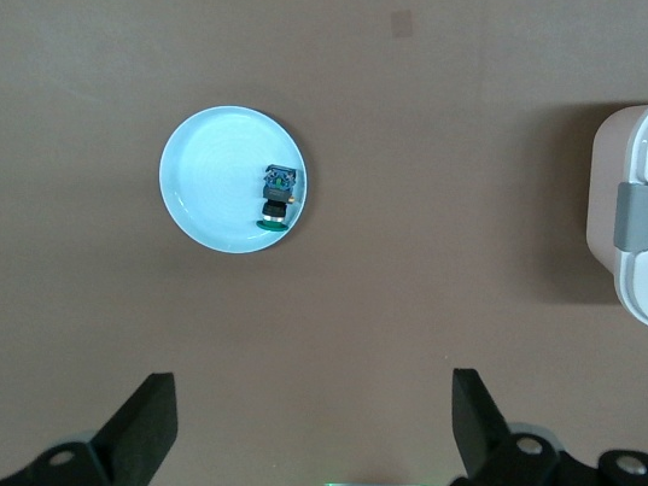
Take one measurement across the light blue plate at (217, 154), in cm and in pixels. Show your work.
True size ~ 18.4 cm
Edge pixels: (232, 106), (232, 252)
Size in the image = 252 - 106 = 146 px
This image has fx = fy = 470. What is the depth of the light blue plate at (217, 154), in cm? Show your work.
Distance = focal length * true size / size in the image = 470 * 18.4 / 146 = 59.2 cm
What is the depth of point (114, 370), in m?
0.665
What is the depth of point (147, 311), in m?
0.642
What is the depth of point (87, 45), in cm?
56.9
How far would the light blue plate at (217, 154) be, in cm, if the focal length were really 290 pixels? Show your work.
Distance = focal length * true size / size in the image = 290 * 18.4 / 146 = 36.5 cm
